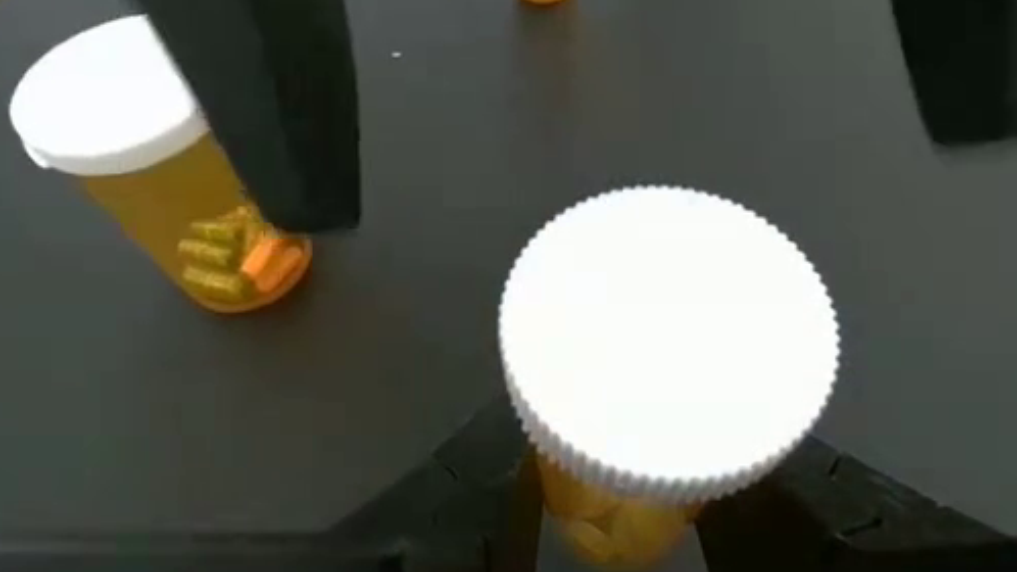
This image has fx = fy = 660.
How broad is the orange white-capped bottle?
approx. 1.1 inches
